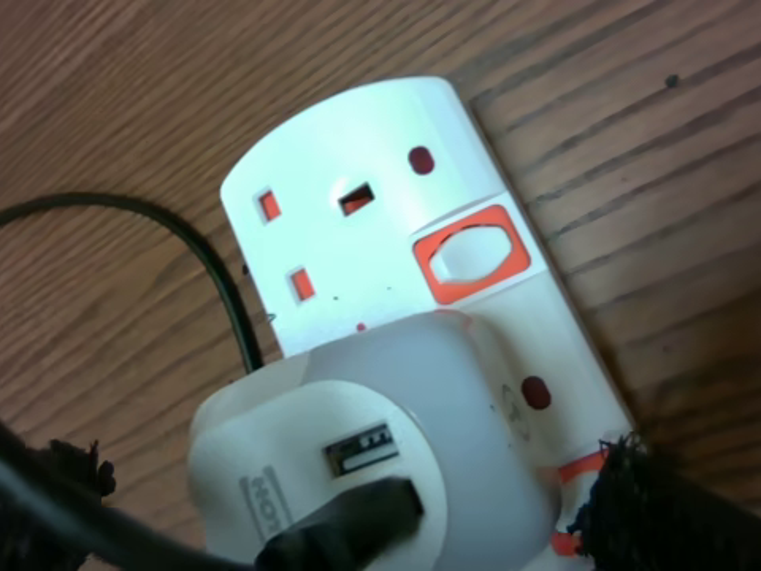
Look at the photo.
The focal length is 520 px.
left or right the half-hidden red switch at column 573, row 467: Right
